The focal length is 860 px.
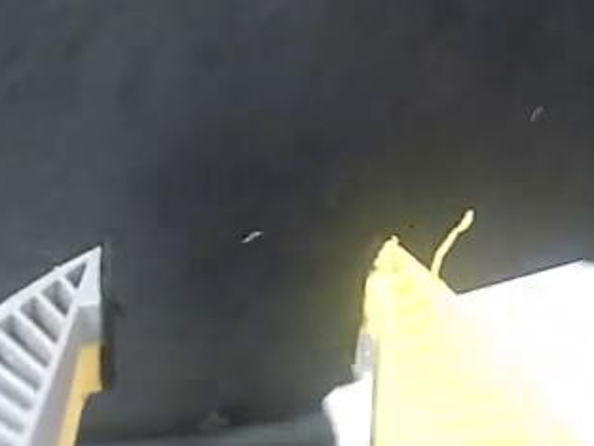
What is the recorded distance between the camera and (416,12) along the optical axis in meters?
0.166

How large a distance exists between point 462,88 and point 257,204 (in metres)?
0.045

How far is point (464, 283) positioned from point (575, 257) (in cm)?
2.3

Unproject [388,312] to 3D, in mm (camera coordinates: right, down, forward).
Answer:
(11, 11, 111)

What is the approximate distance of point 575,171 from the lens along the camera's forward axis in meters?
0.174

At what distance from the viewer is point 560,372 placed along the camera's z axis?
156 mm

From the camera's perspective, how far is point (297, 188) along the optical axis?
164 mm

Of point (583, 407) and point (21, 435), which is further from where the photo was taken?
point (583, 407)

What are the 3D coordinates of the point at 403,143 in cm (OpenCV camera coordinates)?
(2.0, -1.5, 16.7)

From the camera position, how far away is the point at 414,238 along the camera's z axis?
0.168m

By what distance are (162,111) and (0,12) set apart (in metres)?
0.034

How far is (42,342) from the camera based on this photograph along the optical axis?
0.345ft

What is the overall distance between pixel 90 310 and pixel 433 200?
3.07 inches

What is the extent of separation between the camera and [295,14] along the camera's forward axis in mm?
161

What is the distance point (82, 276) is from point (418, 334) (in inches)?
1.83

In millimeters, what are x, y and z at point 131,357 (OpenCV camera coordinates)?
(-30, 25, 159)

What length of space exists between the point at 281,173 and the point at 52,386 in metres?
0.074

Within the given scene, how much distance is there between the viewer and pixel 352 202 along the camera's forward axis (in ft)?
0.544

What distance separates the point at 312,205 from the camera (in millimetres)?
164

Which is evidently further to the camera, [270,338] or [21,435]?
[270,338]

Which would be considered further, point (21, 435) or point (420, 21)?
point (420, 21)
